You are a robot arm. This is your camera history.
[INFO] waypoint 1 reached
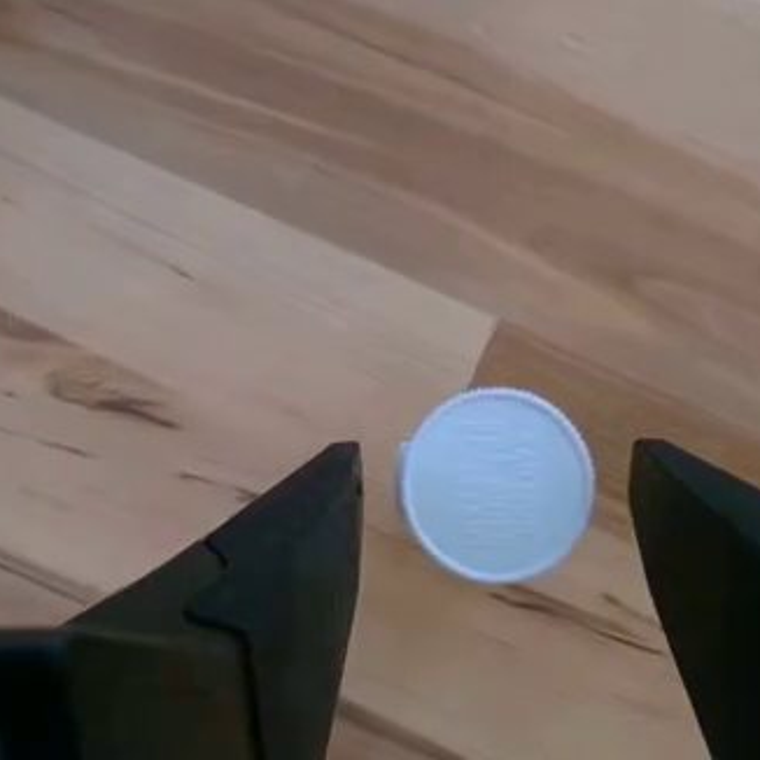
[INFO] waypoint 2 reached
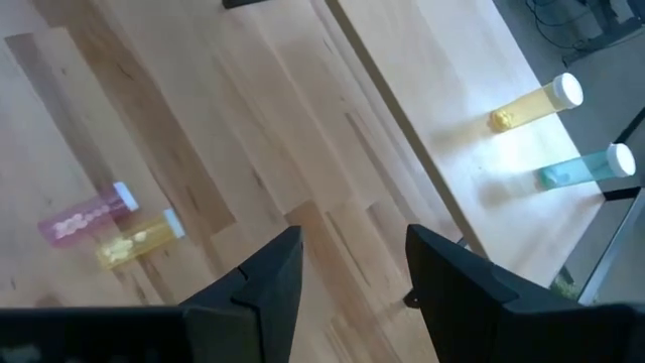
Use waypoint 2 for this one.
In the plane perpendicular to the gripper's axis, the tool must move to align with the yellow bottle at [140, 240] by 17.1 cm to the left and 8.8 cm down.
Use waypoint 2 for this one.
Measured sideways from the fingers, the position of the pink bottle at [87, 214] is 20.8 cm to the left.
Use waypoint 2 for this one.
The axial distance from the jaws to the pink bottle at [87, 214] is 14.1 cm.
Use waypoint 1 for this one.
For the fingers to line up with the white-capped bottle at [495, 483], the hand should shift 0.3 cm to the left.
